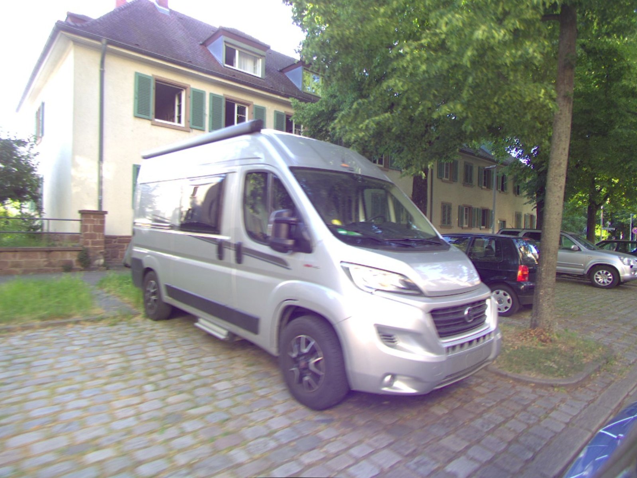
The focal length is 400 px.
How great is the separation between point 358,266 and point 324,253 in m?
0.29

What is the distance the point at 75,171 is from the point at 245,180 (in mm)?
9489

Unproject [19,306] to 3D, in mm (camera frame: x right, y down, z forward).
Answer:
(-4192, 908, 5305)

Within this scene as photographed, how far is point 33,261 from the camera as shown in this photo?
9154mm

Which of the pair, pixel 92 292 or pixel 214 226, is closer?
pixel 214 226

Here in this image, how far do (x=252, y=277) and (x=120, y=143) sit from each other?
1023 cm

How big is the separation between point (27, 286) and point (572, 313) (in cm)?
960

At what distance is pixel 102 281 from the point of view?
297 inches

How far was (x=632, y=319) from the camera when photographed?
747 cm

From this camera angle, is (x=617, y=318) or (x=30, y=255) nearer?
(x=617, y=318)

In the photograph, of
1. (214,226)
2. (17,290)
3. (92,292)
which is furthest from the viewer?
(92,292)

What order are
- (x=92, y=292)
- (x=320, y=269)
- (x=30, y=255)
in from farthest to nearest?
(x=30, y=255)
(x=92, y=292)
(x=320, y=269)

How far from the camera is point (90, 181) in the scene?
1130 cm

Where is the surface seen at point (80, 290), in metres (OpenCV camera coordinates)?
(-3.79, 0.79, 6.07)

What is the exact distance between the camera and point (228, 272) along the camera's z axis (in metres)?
4.18

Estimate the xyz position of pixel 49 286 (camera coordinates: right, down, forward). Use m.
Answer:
(-4.62, 0.80, 6.53)

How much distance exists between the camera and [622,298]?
10.1m

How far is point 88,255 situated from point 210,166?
23.7 ft

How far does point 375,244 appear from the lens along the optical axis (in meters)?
3.24

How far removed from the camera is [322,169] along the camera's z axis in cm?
390

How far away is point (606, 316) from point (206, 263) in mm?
7381

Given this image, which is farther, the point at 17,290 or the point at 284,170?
the point at 17,290

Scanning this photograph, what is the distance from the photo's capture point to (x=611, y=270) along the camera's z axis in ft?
40.3
